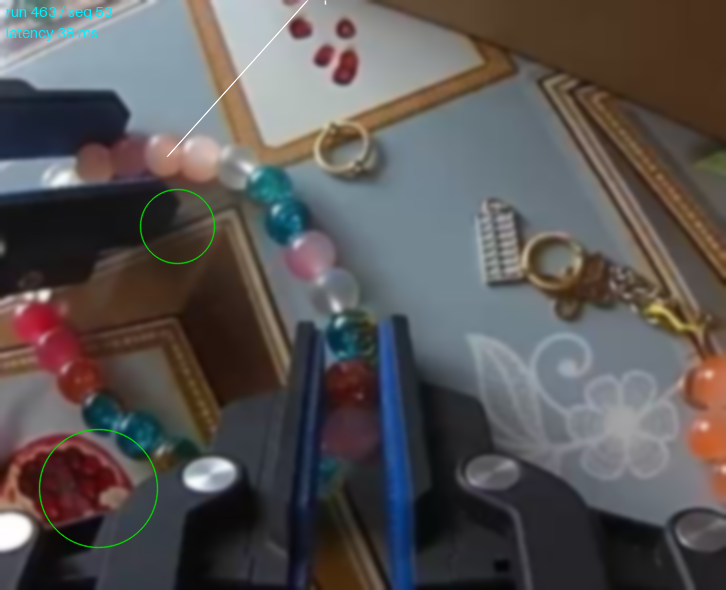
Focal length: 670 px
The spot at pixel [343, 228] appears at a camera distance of 15.2 cm.
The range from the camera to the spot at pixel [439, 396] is 10.5 cm.
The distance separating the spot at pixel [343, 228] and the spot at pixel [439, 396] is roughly 5.9 cm.
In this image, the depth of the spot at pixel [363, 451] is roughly 13.0 cm.
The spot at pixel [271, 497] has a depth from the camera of 8.3 cm.
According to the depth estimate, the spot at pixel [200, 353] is 14.9 cm from the camera.
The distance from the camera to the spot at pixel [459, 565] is 7.4 cm.
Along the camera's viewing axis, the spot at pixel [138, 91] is 17.3 cm out.
